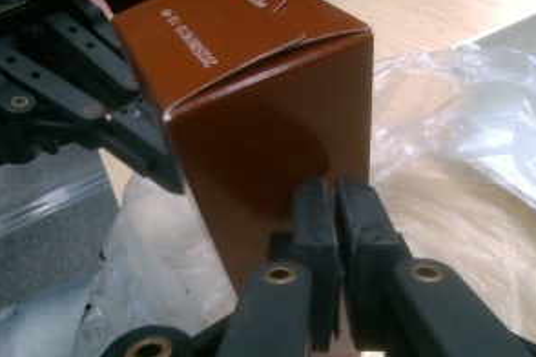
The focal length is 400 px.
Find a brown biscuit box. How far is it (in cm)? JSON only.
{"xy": [250, 57], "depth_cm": 7.2}
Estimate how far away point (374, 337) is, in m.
0.079
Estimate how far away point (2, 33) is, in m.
0.153
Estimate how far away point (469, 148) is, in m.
0.256
